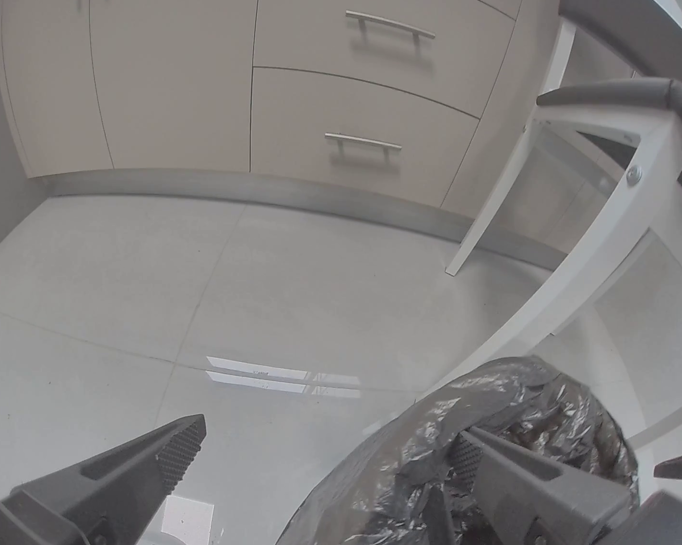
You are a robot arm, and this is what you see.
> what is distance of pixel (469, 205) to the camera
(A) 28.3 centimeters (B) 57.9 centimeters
B
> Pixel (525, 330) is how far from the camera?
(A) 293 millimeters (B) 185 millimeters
B
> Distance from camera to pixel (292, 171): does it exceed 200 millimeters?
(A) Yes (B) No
A
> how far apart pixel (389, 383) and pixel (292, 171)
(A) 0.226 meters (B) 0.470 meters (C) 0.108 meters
B
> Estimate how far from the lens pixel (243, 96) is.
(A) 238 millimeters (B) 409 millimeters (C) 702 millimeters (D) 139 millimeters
B
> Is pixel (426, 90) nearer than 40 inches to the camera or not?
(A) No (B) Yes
B
